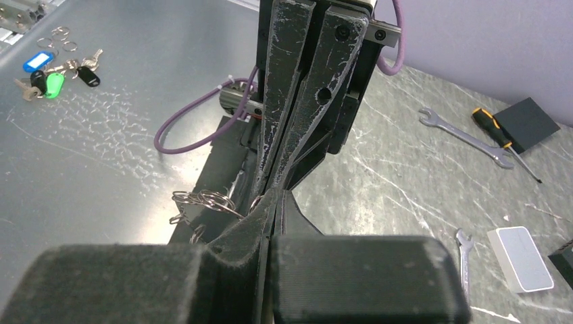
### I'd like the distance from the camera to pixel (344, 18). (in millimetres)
144

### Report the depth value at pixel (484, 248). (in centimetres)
51.0

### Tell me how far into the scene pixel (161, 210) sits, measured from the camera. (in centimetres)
41.9

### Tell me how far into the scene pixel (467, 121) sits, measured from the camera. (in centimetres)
65.4

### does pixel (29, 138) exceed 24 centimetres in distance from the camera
Yes

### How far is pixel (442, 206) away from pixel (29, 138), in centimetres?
67.9

